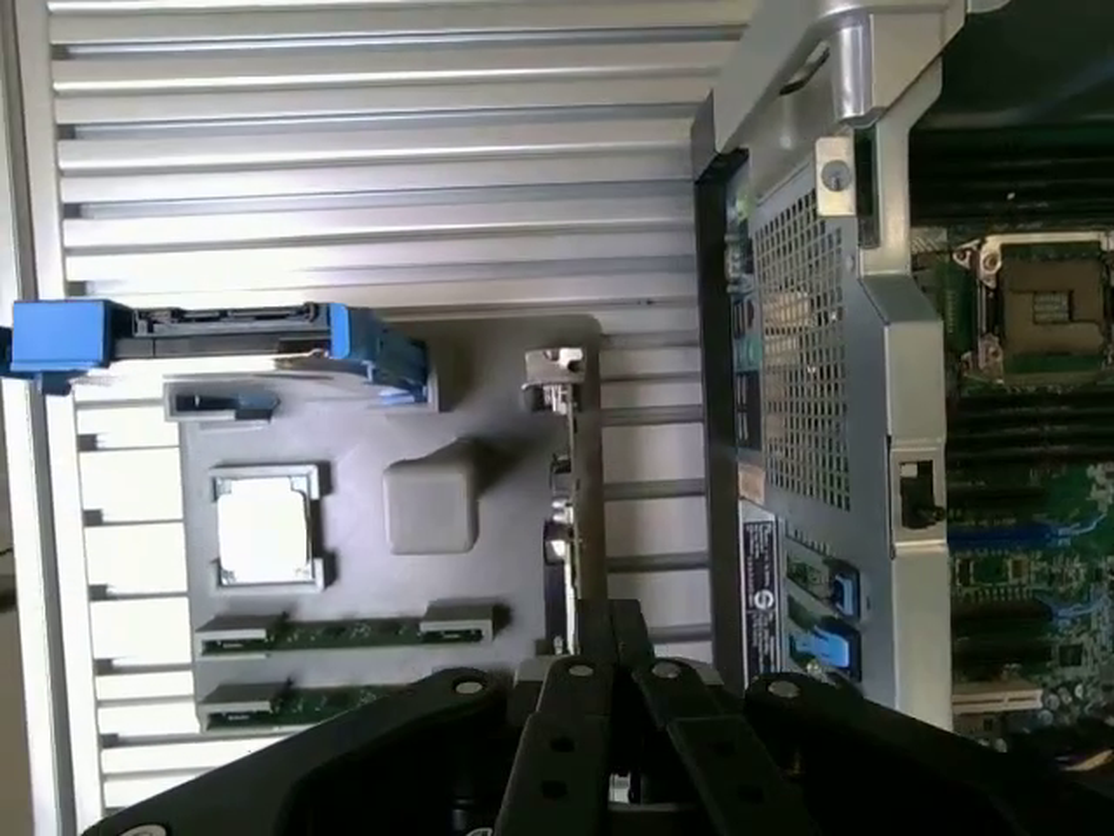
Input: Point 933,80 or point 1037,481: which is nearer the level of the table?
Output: point 1037,481
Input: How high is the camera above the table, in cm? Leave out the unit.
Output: 36.4
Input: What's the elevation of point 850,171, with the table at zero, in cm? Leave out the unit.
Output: 15.7
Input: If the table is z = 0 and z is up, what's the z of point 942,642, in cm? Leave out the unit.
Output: 17.0
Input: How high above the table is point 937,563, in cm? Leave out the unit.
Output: 17.1
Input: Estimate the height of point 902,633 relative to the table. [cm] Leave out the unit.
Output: 17.0
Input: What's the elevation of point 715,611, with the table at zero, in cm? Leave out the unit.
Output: 1.6
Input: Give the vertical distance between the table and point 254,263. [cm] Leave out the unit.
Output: 0.0
